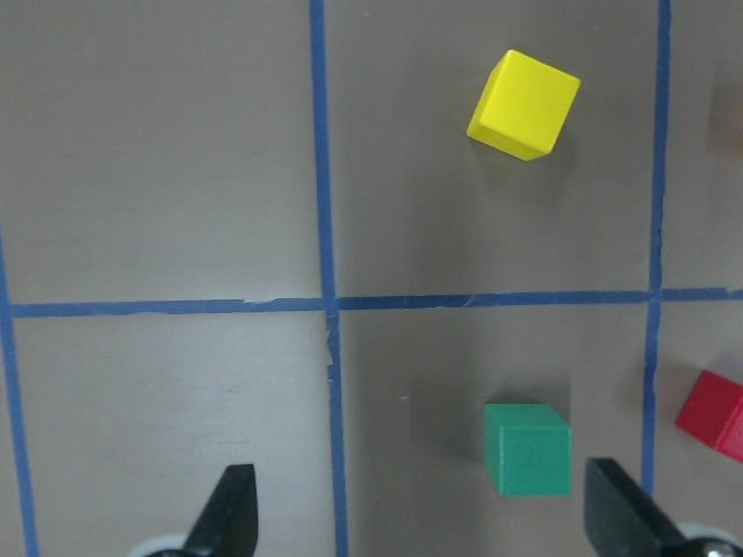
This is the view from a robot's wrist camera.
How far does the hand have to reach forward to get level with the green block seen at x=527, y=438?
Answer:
19.4 cm
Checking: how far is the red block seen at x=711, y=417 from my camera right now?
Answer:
38.3 cm
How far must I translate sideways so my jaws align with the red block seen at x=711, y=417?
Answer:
right 22.6 cm
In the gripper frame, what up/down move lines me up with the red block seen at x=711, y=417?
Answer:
down 6.5 cm
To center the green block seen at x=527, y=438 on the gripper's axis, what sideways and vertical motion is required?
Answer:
right 8.8 cm, down 7.0 cm
